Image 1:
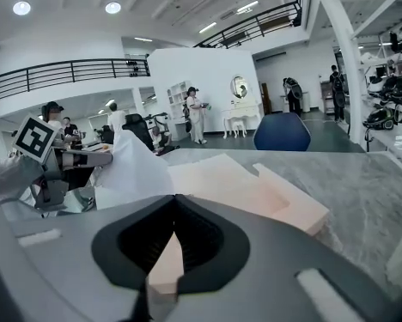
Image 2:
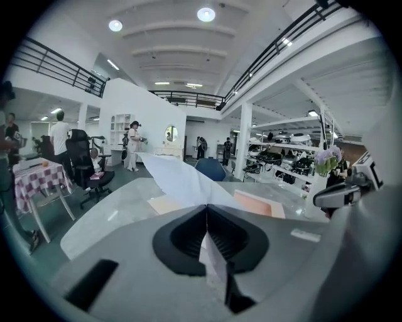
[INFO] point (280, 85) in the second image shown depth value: 132 cm
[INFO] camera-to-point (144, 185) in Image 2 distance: 54 cm
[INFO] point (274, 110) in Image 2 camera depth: 301 cm
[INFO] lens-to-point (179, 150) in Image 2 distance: 300 cm
